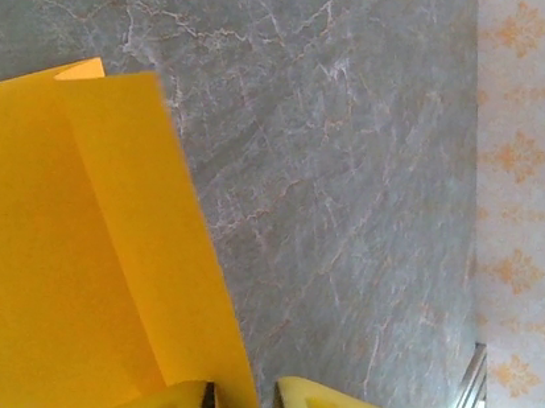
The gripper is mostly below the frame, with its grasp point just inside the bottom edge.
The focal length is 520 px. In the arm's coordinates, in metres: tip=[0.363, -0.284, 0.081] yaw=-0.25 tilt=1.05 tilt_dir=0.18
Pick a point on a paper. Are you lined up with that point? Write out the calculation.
Paper: pixel (24, 281)
Spot straight below the gripper: (58, 353)
Gap right in the picture ≈ -0.007 m
Gap up in the picture ≈ 0.019 m
Picture right, in the arm's axes = (cos(yaw), sin(yaw)) = (cos(-0.25), sin(-0.25)) = (0.969, -0.247)
Picture up, in the arm's axes = (-sin(yaw), cos(yaw)) = (0.247, 0.969)
Move = gap right × picture right + gap up × picture up = -0.007 × (0.969, -0.247) + 0.019 × (0.247, 0.969) = (-0.002, 0.020) m
New position = tip + move = (0.363, -0.284) + (-0.002, 0.020) = (0.361, -0.264) m
Length of the move = √((-0.002)² + 0.020²) = 0.02010 m
Lined up (within 0.02 m)? 0.02010 ≥ 0.02, so no
